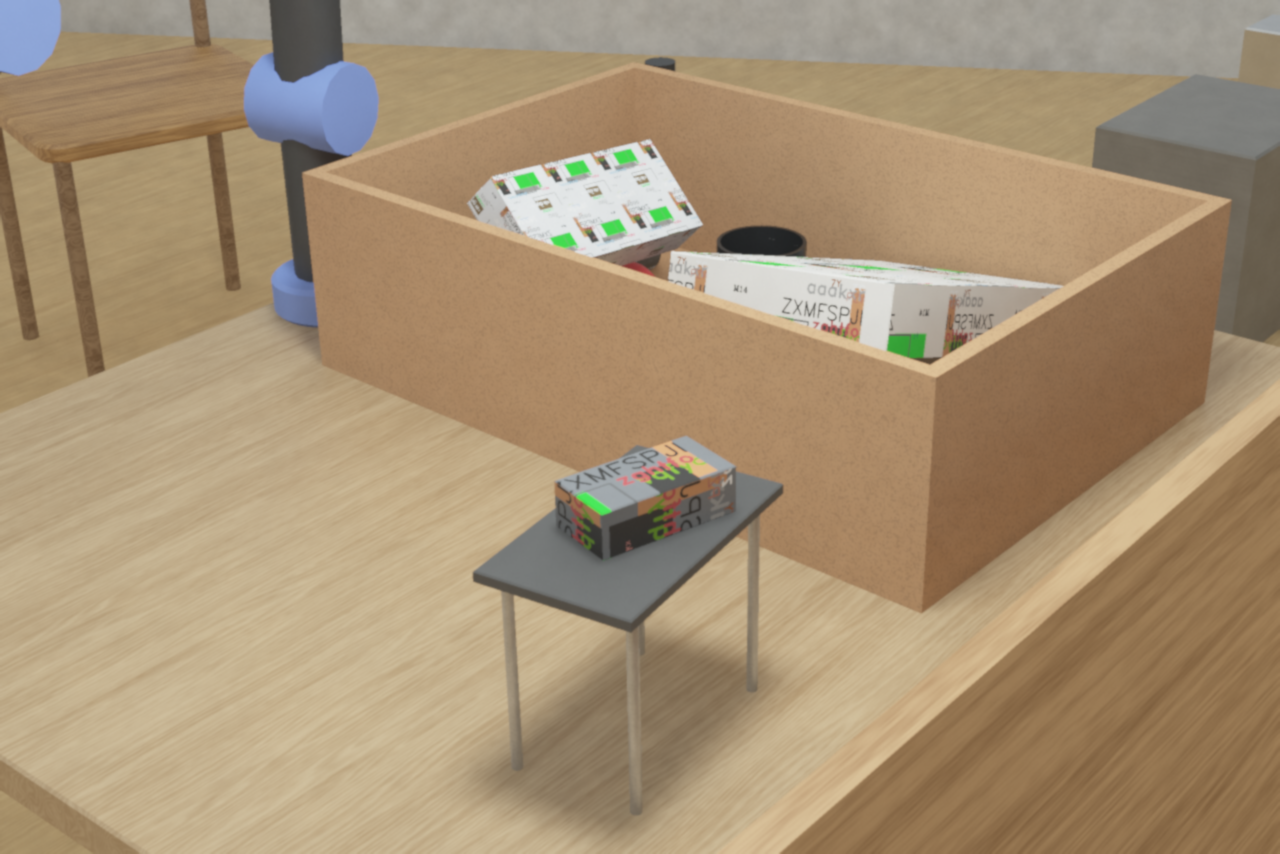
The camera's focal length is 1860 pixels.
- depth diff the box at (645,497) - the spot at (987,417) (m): -0.2
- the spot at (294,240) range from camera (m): 1.6
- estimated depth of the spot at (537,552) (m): 1.0
